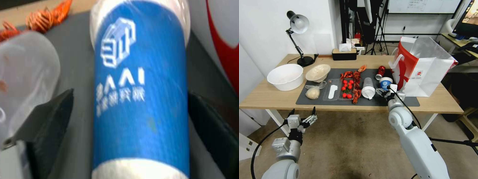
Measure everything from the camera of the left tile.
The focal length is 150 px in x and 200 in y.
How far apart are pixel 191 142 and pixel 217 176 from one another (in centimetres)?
2.5

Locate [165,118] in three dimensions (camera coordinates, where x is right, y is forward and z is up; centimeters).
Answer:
(2.5, 8.3, -1.2)

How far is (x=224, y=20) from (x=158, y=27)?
7.2 cm

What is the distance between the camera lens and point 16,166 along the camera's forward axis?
2.64 inches

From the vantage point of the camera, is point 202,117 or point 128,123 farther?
point 202,117

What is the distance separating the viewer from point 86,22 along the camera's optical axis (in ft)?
1.05

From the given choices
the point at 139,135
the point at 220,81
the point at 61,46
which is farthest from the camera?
the point at 61,46

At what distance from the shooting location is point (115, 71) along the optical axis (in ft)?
0.32

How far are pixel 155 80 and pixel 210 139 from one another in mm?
47

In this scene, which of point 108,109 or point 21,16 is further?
point 21,16

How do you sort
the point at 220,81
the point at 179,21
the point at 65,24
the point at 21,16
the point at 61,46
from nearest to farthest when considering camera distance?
the point at 179,21 < the point at 220,81 < the point at 61,46 < the point at 65,24 < the point at 21,16

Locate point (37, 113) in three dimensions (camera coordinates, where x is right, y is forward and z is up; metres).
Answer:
(-0.052, 0.095, -0.011)

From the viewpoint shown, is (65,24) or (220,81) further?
(65,24)

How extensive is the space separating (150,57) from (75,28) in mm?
252

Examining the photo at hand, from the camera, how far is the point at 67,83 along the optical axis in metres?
0.20

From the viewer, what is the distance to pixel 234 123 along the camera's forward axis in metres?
0.09

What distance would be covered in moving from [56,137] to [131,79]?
0.184 ft

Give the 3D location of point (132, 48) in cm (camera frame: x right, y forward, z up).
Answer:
(0.8, 9.8, 2.0)

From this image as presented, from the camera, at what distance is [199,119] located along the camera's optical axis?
4.33 inches

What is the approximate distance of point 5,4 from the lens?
465 millimetres

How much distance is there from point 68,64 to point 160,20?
0.544ft

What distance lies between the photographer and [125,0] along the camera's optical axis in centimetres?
11.4

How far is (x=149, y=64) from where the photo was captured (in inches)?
3.65
